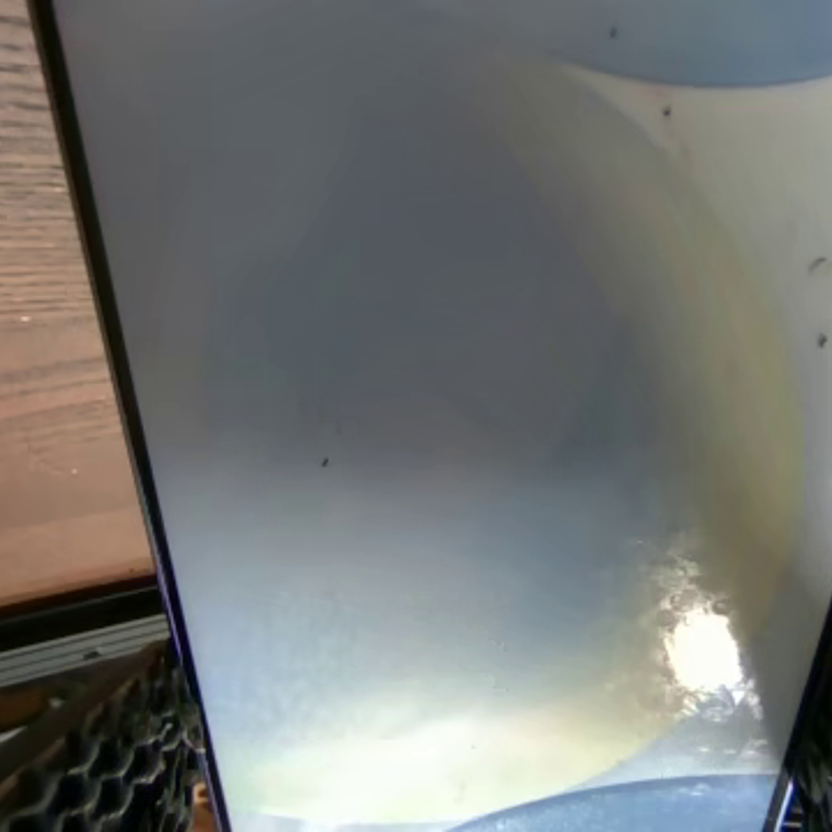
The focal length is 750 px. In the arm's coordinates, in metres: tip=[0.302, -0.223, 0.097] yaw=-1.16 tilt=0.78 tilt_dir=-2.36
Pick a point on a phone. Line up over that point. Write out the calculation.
Phone: pixel (525, 243)
Spot straight below the gripper: (502, 683)
Gap right in the image ≈ 0.013 m
Gap up in the image ≈ 0.049 m
Image right, in the arm's axes = (cos(yaw), sin(yaw)) = (cos(-1.16), sin(-1.16)) = (0.399, -0.917)
Image up, in the arm's axes = (-sin(yaw), cos(yaw)) = (0.917, 0.399)
Move = gap right × image right + gap up × image up = 0.013 × (0.399, -0.917) + 0.049 × (0.917, 0.399) = (0.050, 0.008) m
Target = tip + move = (0.302, -0.223) + (0.050, 0.008) = (0.352, -0.215) m
Distance to move = √(0.050² + 0.008²) = 0.051 m
Lined up before the move (within 0.02 m)? 0.051 ≥ 0.02, so no
